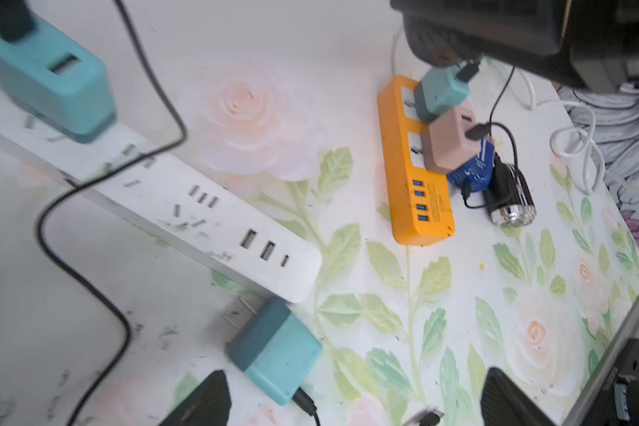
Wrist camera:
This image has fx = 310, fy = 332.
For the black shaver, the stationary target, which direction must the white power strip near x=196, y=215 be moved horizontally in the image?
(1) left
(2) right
(2)
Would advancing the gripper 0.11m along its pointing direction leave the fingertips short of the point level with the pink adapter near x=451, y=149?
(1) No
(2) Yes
(2)
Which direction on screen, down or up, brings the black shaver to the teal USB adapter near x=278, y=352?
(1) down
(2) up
(1)
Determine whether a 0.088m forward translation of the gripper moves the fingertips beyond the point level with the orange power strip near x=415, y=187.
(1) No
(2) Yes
(1)
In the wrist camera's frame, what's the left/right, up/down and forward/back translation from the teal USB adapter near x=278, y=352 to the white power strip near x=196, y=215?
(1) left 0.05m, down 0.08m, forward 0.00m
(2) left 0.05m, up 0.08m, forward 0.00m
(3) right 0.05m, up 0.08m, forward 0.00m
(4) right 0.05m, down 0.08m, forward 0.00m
(2)
